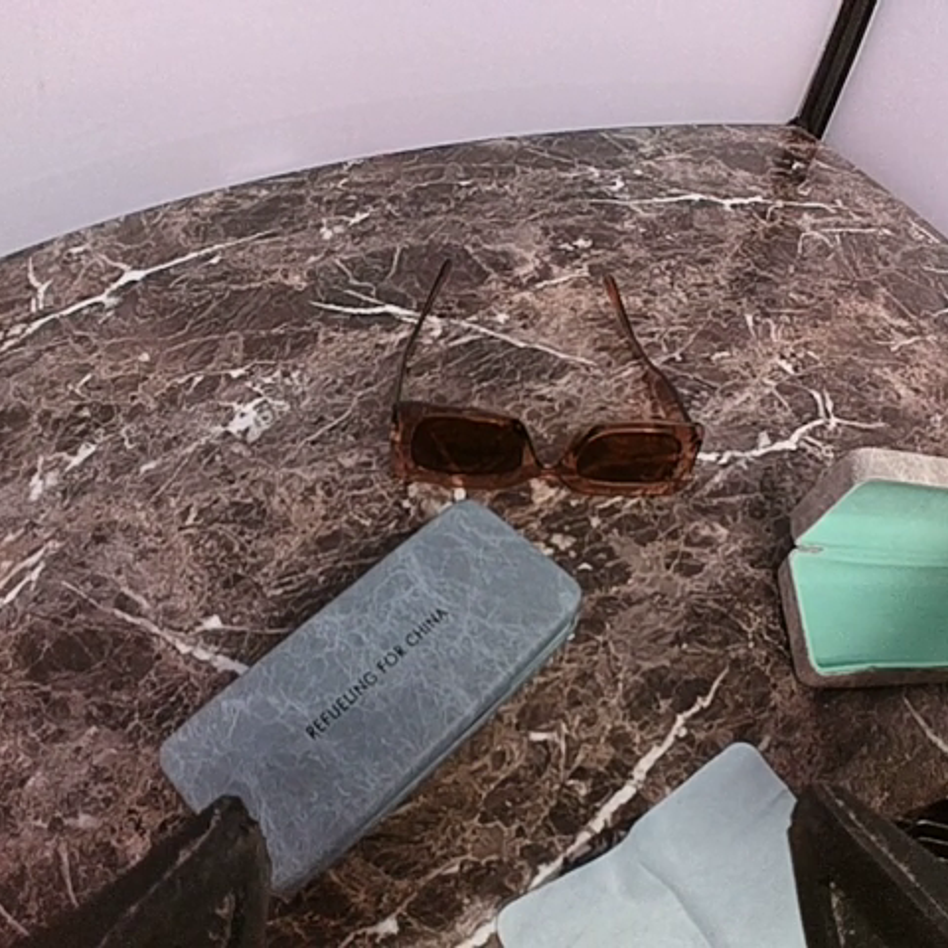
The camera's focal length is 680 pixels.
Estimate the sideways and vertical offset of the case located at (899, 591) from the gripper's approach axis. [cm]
The gripper should go 19.7 centimetres to the right and 9.5 centimetres down.
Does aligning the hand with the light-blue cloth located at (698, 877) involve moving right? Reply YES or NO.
YES
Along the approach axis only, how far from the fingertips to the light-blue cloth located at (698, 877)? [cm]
7.8 centimetres forward.
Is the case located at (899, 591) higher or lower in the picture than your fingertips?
In the picture, the case located at (899, 591) appears higher than the fingertips.
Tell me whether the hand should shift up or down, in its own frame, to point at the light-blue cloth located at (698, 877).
Move down.
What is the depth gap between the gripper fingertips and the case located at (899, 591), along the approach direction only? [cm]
Roughly 20.1 centimetres ahead of the tips.
